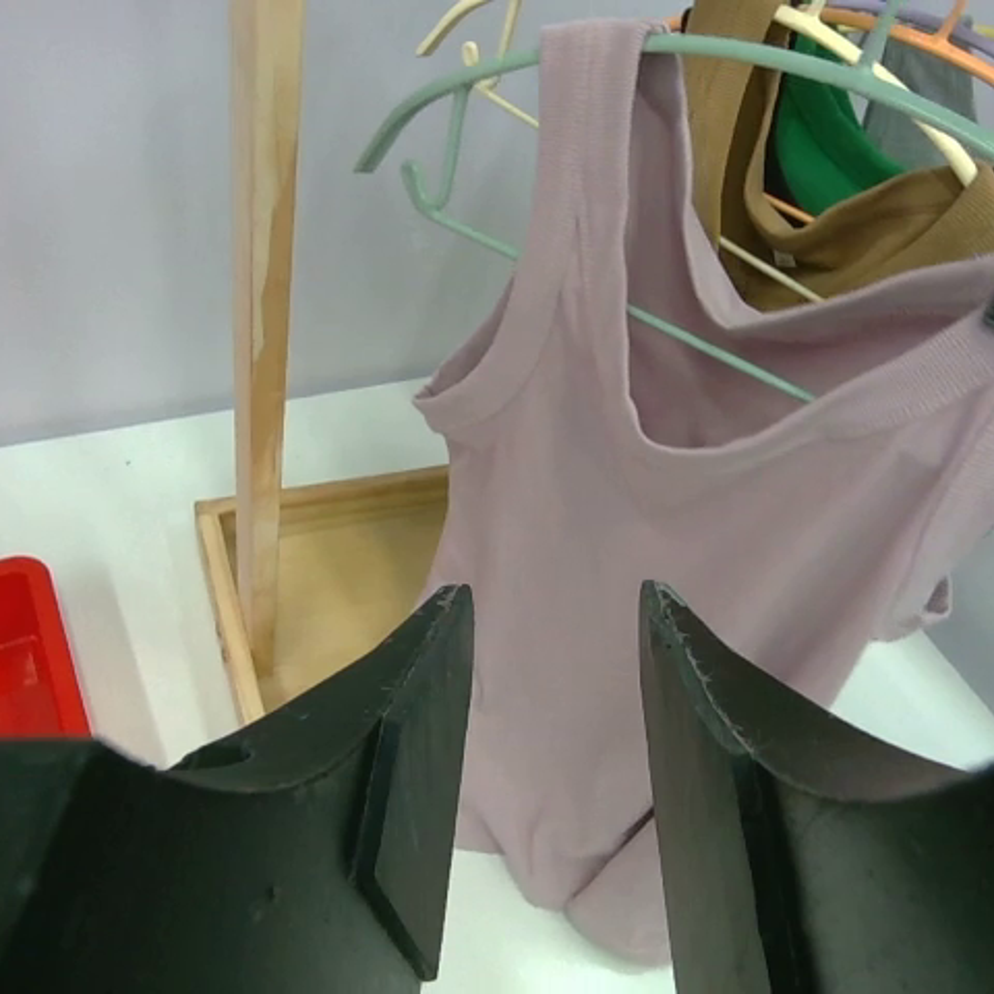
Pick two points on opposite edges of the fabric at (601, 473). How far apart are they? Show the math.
Real size: about 25.5 cm
Endpoints: (426, 387), (916, 629)
Apparent size = sqrt((916 - 426)^2 + (629 - 387)^2) = 547 px
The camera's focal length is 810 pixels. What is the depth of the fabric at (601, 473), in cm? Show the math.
Depth = focal length * real size / apparent size = 810 * 25.5 / 547 = 37.8 cm
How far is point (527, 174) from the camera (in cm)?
75.6
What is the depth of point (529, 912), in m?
0.562
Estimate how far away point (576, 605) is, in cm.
41.2
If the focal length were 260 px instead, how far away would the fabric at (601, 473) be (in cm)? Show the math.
Depth = focal length * real size / apparent size = 260 * 25.5 / 547 = 12.1 cm
